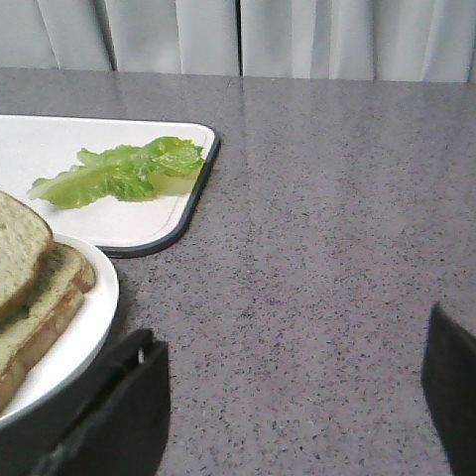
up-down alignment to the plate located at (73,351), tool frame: 114 millimetres down.
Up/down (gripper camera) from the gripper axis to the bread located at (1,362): Down.
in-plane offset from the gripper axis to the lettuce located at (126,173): 156 millimetres to the left, 46 millimetres down.
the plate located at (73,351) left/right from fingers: 138 millimetres to the left.
